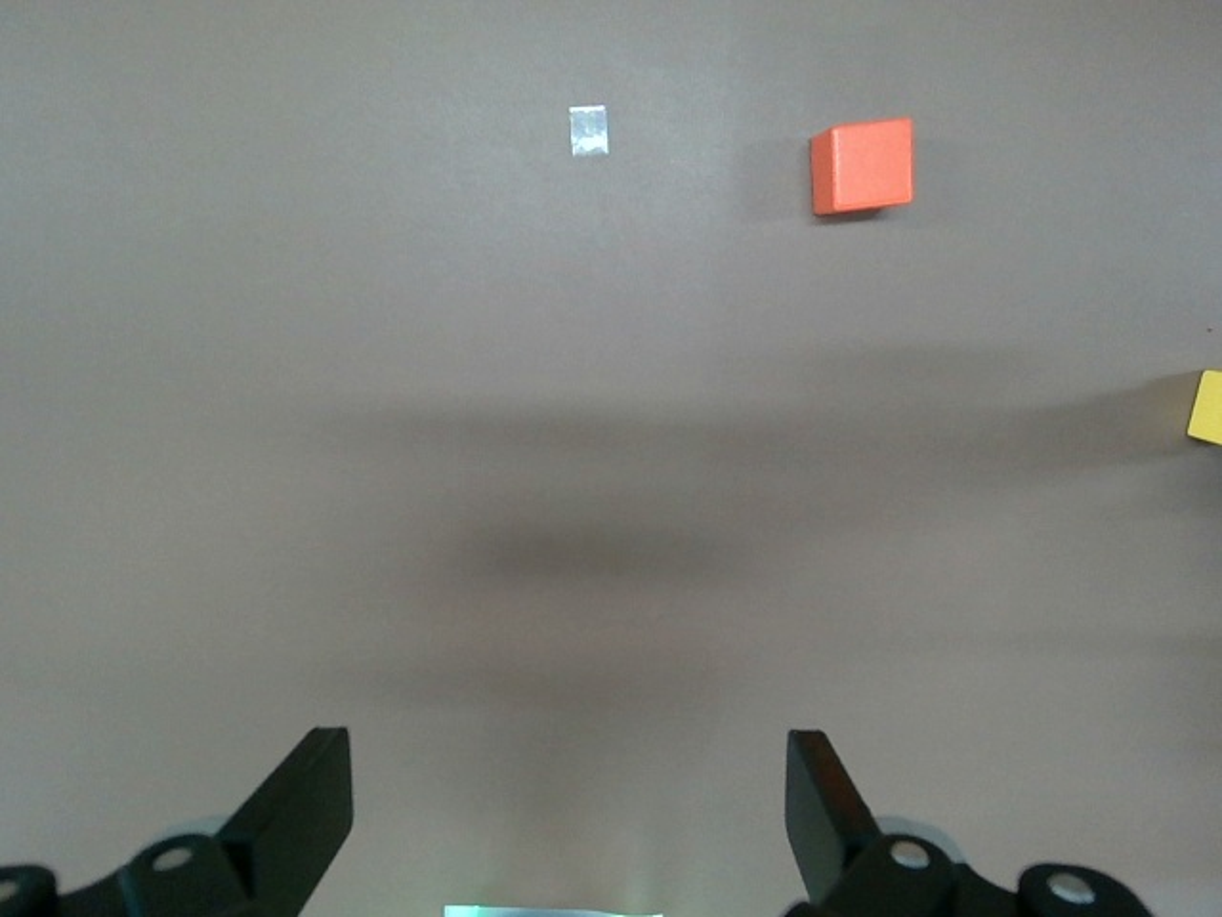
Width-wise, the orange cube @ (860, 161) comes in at 2.4 inches.
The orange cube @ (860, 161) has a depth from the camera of 17.7 inches.
